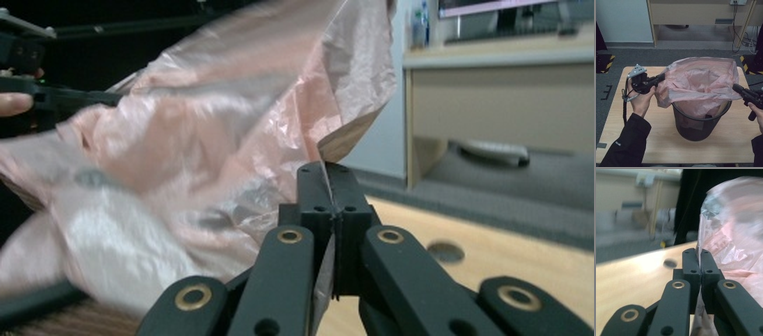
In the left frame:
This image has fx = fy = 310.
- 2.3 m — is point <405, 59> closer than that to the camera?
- Yes
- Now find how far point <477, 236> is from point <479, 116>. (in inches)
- Roughly 43.4 in in a straight line.
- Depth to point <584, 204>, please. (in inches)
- Roughly 54.0 in from the viewpoint.
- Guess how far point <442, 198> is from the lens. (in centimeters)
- It's about 160.2 cm away.
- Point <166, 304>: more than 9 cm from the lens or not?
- No
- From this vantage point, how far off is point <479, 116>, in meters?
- Roughly 1.349 m from the viewpoint.
